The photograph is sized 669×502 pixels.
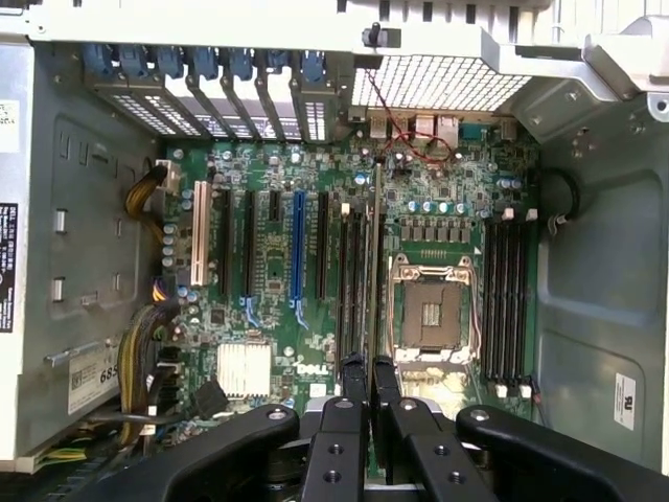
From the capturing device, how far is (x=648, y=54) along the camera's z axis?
8.18 inches

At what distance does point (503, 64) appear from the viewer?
22.0 cm

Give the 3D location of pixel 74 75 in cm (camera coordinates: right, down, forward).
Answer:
(-14.8, -10.3, 23.3)

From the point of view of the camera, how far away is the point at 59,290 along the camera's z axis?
0.228 metres

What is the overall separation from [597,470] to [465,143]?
316 mm

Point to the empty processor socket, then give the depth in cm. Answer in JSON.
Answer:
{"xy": [431, 314], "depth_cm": 35.3}

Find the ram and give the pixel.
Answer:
(376,251)

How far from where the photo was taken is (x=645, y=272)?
228 millimetres

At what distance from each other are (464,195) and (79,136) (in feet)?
0.943

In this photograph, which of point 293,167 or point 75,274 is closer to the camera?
point 75,274

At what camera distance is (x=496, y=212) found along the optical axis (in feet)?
1.137

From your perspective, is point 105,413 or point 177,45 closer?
point 177,45

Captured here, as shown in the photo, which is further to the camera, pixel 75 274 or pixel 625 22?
pixel 625 22

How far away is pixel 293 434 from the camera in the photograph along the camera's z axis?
10.0 centimetres

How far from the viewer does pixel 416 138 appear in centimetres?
33.3

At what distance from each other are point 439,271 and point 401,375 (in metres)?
0.095

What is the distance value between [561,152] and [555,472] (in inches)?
11.75

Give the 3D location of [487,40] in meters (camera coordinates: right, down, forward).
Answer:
(0.079, -0.110, 0.209)

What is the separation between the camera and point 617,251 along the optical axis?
25.6 centimetres
